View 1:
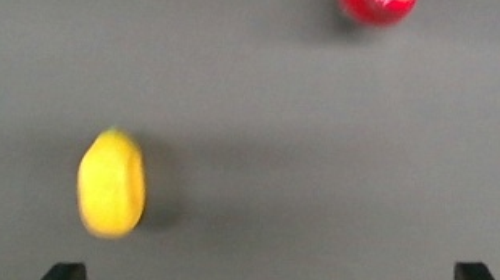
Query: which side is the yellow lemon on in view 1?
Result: left
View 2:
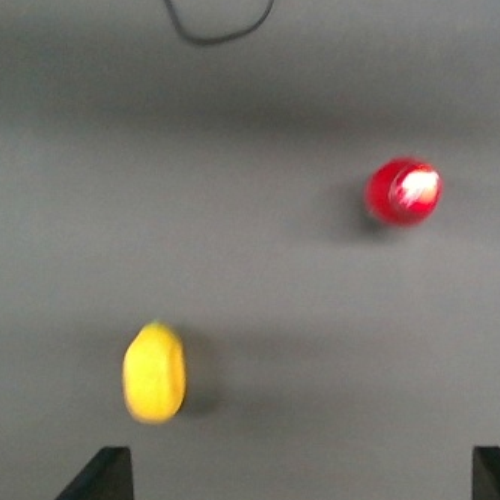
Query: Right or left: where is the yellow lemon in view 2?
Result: left
